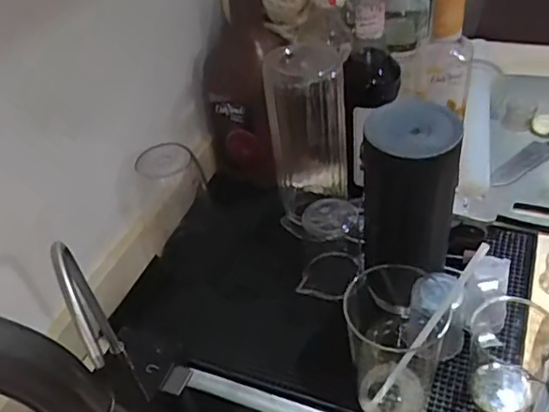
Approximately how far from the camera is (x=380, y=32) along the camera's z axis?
0.634 m

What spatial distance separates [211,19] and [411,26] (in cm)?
25.4

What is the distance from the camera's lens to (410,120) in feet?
1.766

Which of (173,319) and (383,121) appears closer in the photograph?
(383,121)

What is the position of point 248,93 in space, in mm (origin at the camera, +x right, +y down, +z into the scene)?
(-31, -138, 701)

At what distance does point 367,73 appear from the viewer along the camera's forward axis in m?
0.648

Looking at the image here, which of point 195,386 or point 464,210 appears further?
point 464,210

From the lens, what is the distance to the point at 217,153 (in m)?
0.799

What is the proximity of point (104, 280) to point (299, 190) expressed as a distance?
268 millimetres

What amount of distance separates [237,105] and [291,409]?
0.364 metres

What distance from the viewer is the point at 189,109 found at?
0.760m

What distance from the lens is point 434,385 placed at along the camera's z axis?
0.581 m

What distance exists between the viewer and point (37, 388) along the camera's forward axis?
23.6cm

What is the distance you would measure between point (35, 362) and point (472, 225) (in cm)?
55.8

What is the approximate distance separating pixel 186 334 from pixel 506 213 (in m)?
0.420

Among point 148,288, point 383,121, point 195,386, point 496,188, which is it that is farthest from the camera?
point 496,188

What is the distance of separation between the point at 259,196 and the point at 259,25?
233 mm

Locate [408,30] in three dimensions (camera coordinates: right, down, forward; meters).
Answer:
(0.171, -0.223, 0.730)

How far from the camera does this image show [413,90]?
0.795 m

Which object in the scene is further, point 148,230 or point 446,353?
point 148,230

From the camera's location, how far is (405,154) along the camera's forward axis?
50.9 centimetres

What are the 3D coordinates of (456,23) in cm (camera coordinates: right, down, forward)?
(21.2, -21.2, 66.9)

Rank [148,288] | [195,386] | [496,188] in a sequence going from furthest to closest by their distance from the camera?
[496,188] > [148,288] > [195,386]
